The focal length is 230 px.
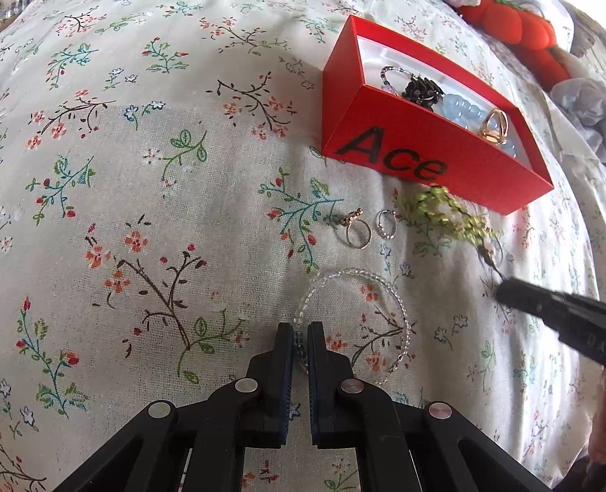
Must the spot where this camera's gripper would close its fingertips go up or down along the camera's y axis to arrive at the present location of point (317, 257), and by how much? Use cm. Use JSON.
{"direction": "up", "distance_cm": 3.3}

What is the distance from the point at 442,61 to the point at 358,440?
0.792ft

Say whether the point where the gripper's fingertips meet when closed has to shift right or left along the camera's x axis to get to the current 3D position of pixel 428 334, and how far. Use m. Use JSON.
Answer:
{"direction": "right", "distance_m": 0.073}

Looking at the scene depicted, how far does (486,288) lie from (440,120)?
0.386ft

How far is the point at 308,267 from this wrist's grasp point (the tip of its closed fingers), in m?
0.029

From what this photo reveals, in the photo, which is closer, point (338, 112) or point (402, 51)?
point (338, 112)

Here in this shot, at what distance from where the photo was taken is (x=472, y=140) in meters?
0.127

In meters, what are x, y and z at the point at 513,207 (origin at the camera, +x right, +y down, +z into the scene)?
(0.177, -0.040, 0.185)

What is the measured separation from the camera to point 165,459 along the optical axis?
0.160 ft

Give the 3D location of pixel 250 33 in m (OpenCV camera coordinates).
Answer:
(-0.044, -0.182, 0.173)

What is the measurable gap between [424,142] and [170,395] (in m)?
0.177

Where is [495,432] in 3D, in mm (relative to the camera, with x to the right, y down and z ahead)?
(129, 120, 125)

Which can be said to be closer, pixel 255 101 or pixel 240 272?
pixel 240 272

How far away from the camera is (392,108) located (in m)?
0.117

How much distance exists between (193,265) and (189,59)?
14.6 cm

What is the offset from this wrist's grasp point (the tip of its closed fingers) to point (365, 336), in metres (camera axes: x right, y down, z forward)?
(0.031, 0.006, 0.002)

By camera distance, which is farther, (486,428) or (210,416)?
(486,428)

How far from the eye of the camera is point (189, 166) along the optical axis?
128mm

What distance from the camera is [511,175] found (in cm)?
14.7

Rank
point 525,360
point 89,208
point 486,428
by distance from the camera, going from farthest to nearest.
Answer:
point 525,360 > point 486,428 > point 89,208

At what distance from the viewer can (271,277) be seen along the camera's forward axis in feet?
0.418

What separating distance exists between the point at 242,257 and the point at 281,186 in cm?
4.4

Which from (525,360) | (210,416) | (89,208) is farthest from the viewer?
(525,360)

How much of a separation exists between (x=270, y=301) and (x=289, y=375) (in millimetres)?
42

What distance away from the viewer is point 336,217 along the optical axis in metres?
0.148

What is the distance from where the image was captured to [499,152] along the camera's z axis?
0.131 meters

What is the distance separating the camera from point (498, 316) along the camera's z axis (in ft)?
0.527
